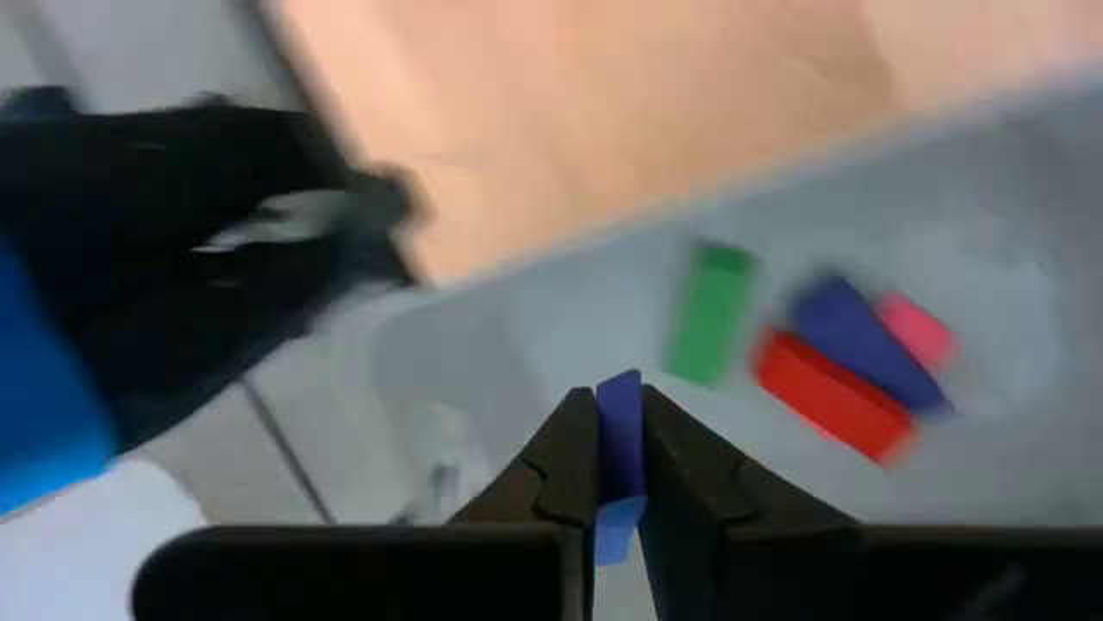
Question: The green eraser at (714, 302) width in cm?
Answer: Approximately 2.1 centimetres

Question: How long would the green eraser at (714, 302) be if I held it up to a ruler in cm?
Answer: Approximately 5.1 centimetres

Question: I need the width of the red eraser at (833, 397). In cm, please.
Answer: Approximately 2.0 centimetres

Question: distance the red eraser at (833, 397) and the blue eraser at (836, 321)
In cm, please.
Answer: Approximately 2.4 centimetres

